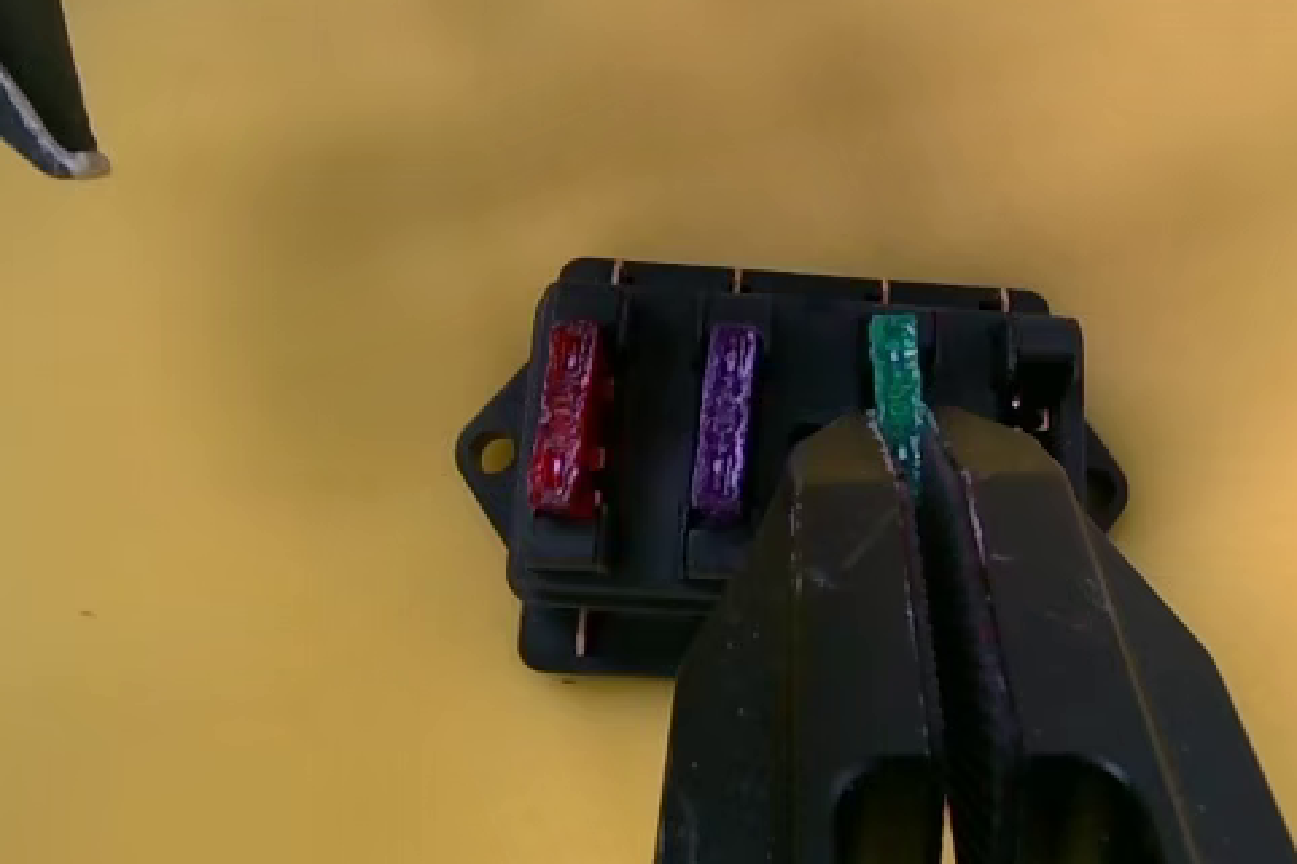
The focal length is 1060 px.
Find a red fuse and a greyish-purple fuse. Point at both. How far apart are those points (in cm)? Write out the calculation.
Red fuse: at (571, 418), depth ~ 11.3 cm
Greyish-purple fuse: at (730, 418), depth ~ 11.6 cm
Offset in the image plane ~ 1.7 cm
Depth offset = 11.6 - 11.3 = 0.3 cm
Distance = sqrt(offset in the image plane**2 + depth offset**2) = sqrt(1.7**2 + 0.3**2) = 1.7 cm
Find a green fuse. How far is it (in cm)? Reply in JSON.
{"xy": [889, 372], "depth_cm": 10.7}
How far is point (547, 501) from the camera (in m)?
0.11
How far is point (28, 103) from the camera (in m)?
0.09
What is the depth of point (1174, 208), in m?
0.14
